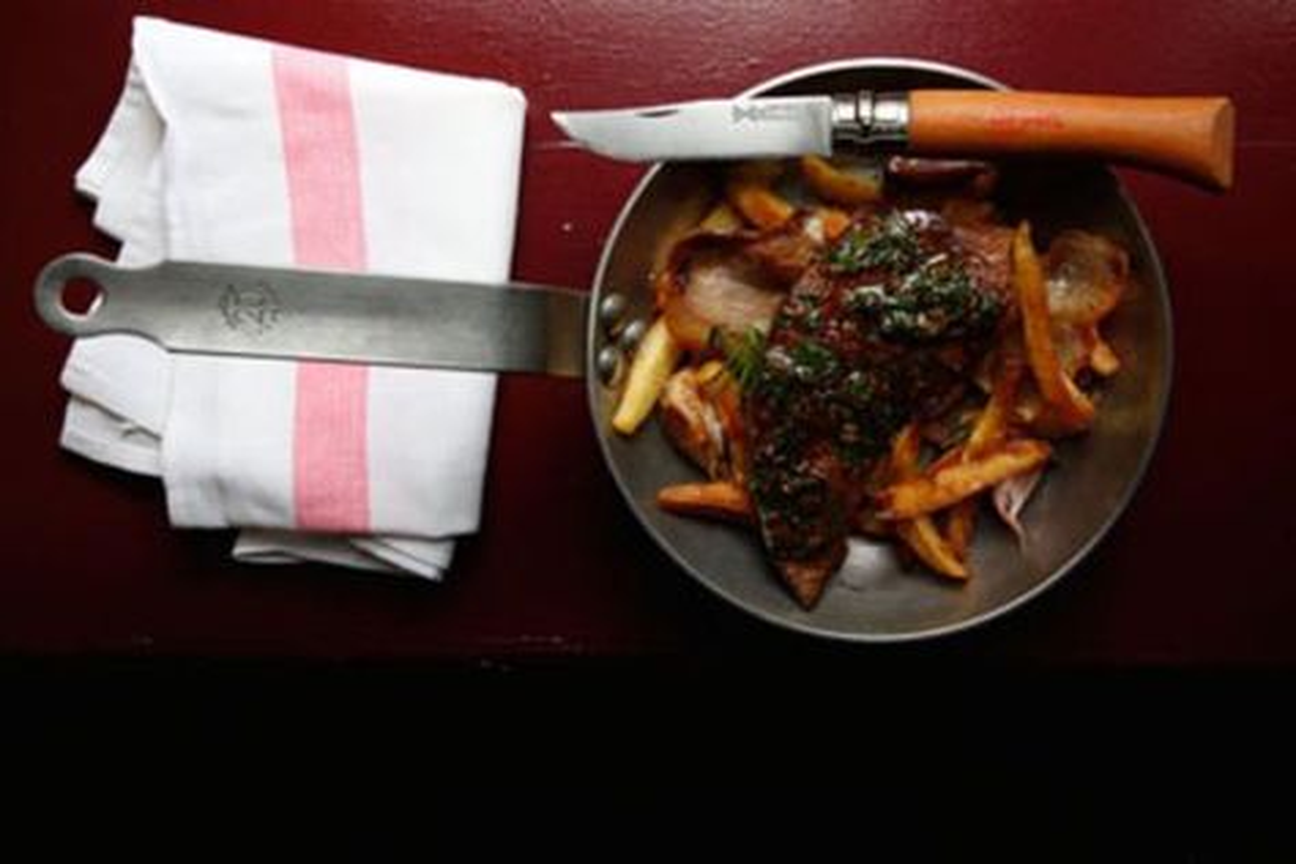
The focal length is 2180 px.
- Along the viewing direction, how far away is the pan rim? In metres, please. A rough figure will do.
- Its depth is about 0.83 metres.
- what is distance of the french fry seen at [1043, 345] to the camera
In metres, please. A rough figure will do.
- 0.84 metres.
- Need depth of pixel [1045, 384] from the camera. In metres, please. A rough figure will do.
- 0.85 metres.
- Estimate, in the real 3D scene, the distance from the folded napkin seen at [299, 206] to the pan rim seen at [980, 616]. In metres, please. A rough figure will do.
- Straight line: 0.32 metres.
